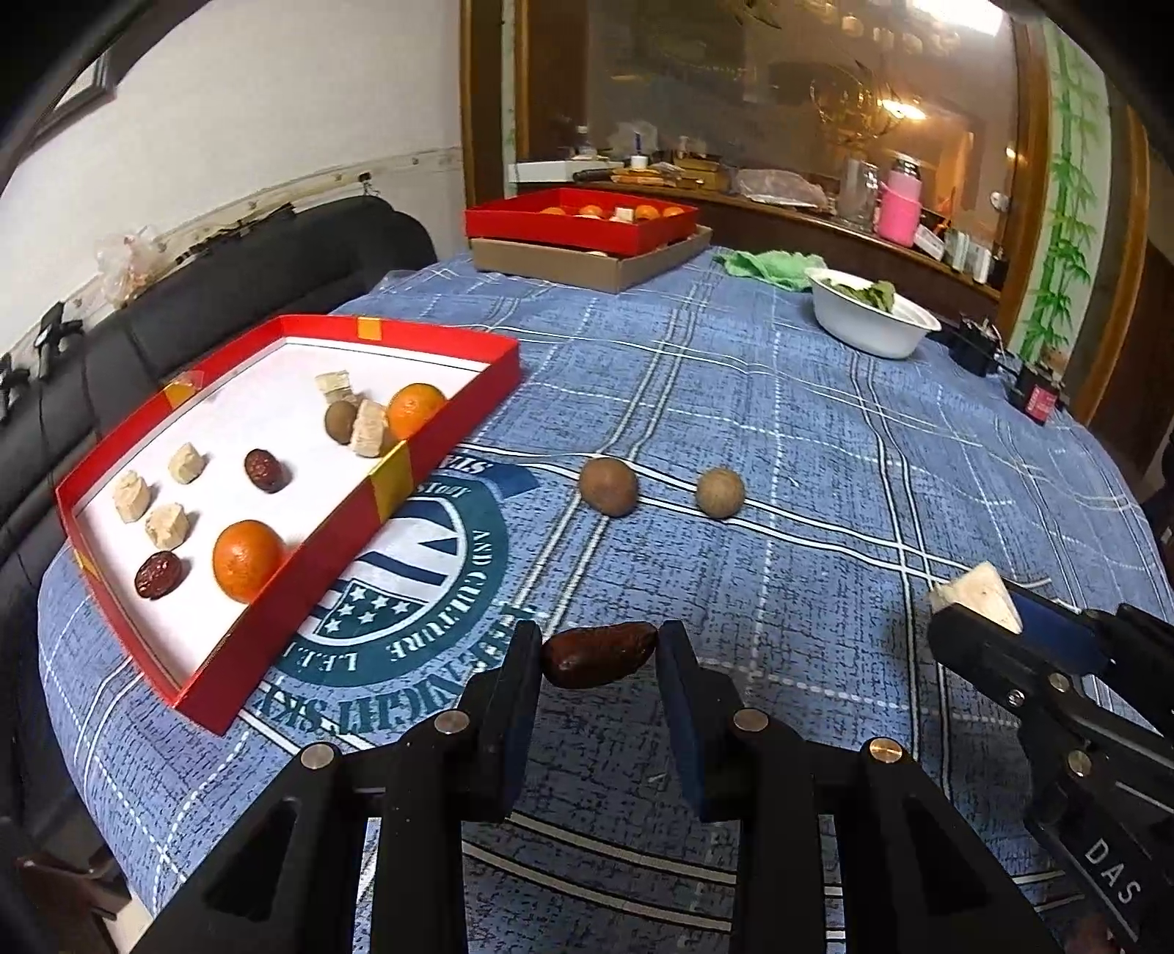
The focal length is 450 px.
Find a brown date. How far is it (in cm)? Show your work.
Pixel: (588, 657)
Edge pixels: (597, 627), (604, 684)
Apparent size = √((604 − 597)² + (684 − 627)²) = 57 px
Actual size ≈ 1.5 cm
Distance from the camera = focal length × actual size / apparent size = 450 × 1.5 / 57 = 11.8 cm
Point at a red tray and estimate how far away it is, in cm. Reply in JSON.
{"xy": [519, 220], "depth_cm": 42.9}
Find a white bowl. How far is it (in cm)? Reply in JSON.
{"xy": [862, 326], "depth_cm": 32.5}
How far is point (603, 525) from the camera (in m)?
0.190
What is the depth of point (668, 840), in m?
0.102
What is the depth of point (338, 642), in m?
0.145
